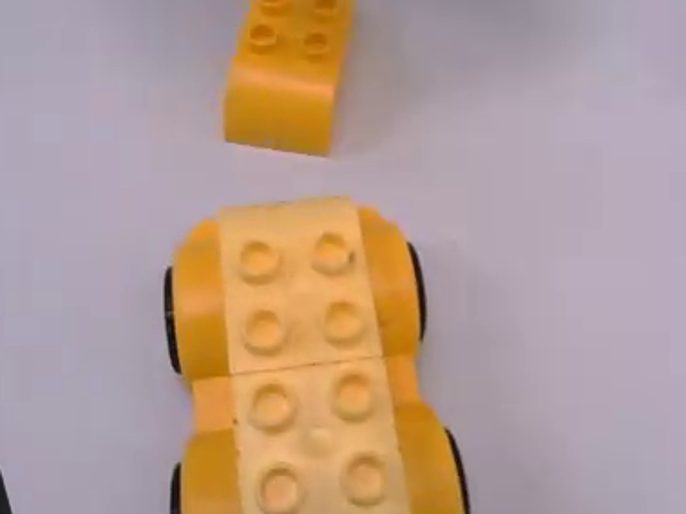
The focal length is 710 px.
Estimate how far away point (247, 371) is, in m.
0.143
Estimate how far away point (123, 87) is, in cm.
22.9
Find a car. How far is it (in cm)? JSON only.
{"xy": [315, 418], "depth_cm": 14.1}
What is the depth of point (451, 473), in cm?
14.6
